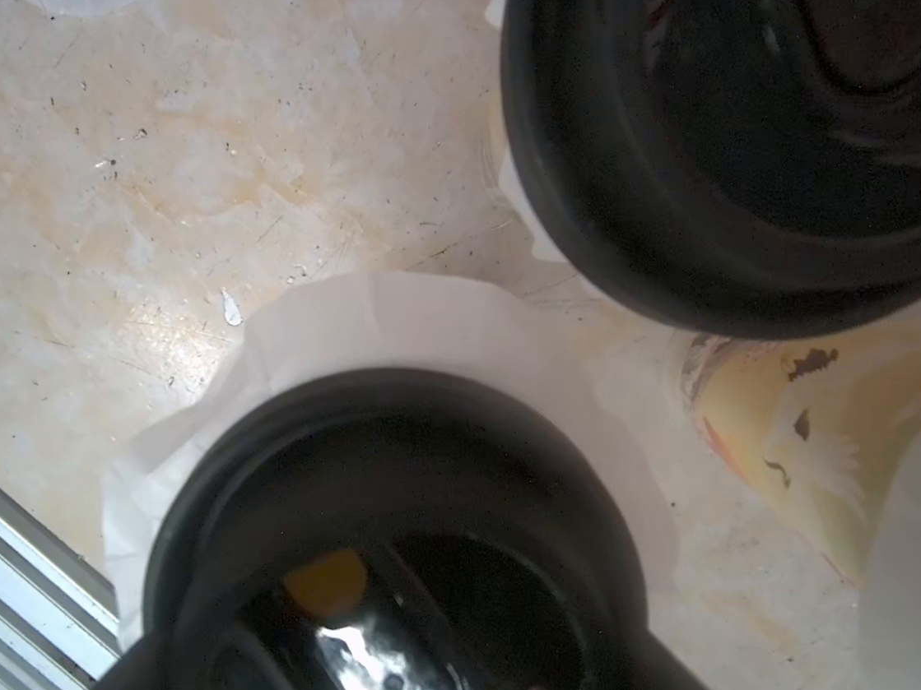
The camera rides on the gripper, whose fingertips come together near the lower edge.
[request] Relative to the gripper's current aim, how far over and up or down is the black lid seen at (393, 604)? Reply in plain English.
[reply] Needs 0 cm to the right and 2 cm up to point at the black lid seen at (393, 604).
